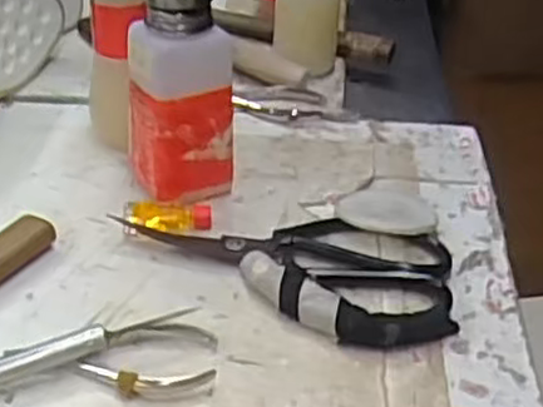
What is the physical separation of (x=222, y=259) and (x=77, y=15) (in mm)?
339

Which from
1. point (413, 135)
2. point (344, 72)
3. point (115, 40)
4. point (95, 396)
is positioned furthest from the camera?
point (344, 72)

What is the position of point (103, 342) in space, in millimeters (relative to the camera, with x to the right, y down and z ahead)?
(-81, 67, 413)

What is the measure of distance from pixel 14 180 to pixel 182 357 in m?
0.192

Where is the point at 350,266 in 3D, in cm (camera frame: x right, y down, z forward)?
(4.3, 3.5, 48.3)

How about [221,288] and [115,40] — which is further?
[115,40]

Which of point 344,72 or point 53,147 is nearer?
point 53,147

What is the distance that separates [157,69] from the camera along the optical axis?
489 mm

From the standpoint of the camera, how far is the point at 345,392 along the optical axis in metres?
0.415

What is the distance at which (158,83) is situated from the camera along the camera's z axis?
0.496 m

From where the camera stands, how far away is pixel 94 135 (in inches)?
23.33

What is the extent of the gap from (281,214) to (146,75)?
0.119 meters

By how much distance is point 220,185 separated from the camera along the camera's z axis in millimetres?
537

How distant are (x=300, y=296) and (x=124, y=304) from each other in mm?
94

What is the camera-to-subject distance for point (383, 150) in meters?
0.599

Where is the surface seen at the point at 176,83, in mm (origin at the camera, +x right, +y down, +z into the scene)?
(-55, -70, 499)

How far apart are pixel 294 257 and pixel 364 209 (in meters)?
0.066

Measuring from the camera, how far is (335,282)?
0.476 m

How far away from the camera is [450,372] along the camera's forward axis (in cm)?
43.0

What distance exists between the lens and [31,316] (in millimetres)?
449

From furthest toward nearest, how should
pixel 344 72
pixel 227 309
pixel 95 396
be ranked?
pixel 344 72
pixel 227 309
pixel 95 396

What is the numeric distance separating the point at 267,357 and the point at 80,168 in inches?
8.02

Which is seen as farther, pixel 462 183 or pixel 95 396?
pixel 462 183
